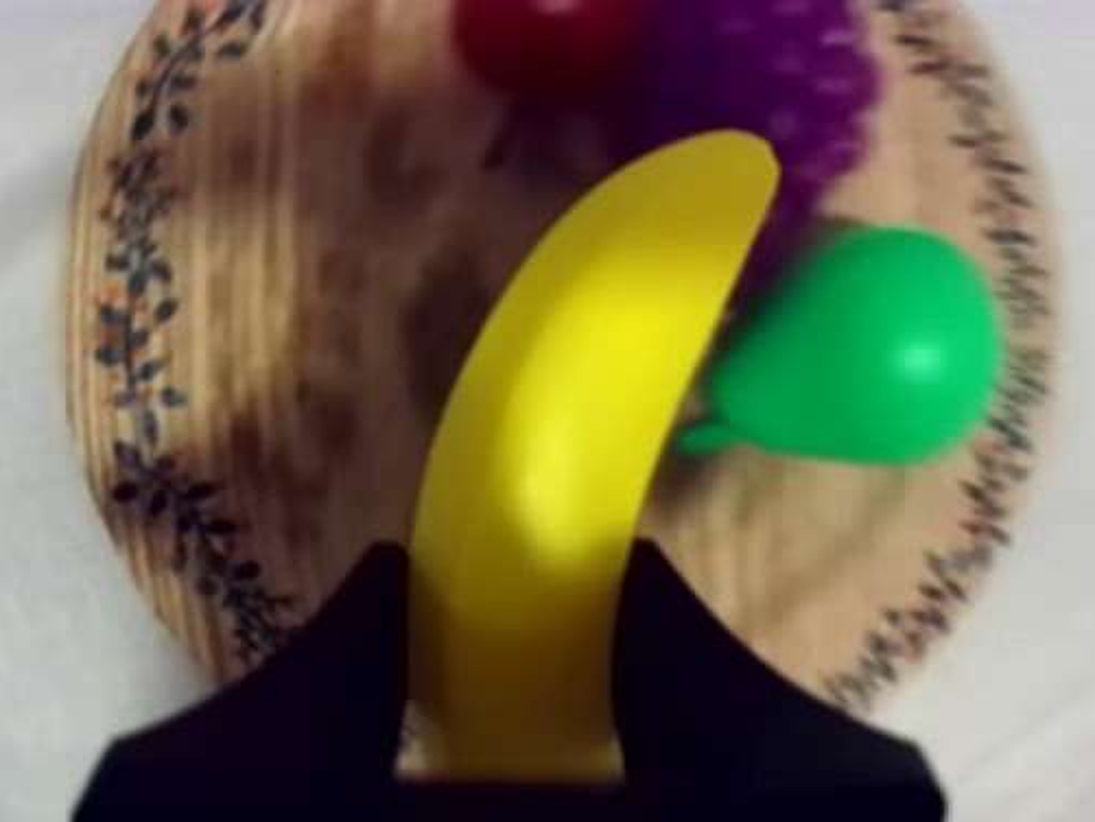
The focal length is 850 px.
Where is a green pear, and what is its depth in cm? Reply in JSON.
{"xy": [866, 350], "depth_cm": 19.0}
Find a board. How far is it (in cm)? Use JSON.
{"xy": [224, 329], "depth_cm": 20.6}
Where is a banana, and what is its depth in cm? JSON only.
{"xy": [584, 438], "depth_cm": 11.5}
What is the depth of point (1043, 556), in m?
0.272
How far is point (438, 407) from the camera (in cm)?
22.2
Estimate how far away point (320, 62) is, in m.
0.204
